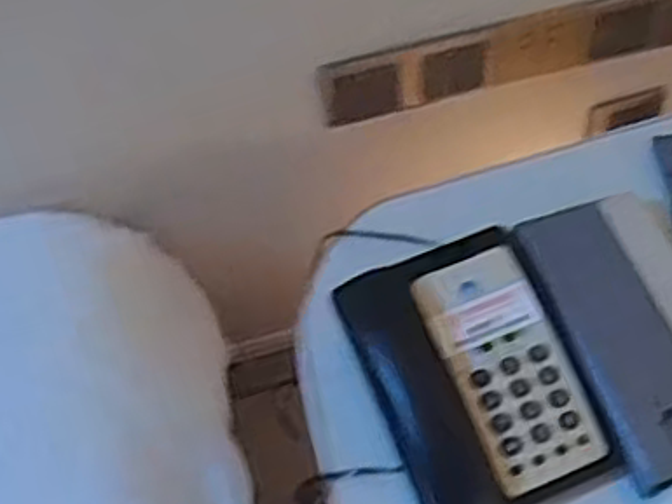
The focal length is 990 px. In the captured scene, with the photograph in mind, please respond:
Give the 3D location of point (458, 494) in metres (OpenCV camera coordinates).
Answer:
(0.088, 0.175, 0.705)

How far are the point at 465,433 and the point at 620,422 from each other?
118 mm

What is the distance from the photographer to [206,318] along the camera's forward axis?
3.633 ft

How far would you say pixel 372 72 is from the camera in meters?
0.932

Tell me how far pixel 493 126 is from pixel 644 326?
391 millimetres

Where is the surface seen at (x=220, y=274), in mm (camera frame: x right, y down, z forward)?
(-132, 26, 1149)

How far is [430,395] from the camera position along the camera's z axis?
72.1 cm

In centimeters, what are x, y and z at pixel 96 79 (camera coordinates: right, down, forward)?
(-22.7, -16.5, 96.4)

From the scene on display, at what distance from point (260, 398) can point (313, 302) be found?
38.1cm

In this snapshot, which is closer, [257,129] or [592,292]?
[592,292]

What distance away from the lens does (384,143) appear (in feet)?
3.545

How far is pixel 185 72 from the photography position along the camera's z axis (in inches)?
39.63

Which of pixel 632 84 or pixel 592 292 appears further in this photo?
pixel 632 84

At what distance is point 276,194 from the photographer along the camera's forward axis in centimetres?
108.1

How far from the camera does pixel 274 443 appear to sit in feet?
3.767

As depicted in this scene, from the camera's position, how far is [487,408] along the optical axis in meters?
0.726

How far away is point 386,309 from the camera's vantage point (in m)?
0.746

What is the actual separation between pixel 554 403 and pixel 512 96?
0.465 meters

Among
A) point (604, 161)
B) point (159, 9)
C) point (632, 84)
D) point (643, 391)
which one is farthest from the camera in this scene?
point (632, 84)

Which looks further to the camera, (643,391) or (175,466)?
(175,466)

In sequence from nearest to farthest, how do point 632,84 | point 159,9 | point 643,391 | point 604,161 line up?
1. point 643,391
2. point 604,161
3. point 159,9
4. point 632,84

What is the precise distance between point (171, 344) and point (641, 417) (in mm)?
433

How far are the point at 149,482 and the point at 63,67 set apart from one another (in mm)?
395
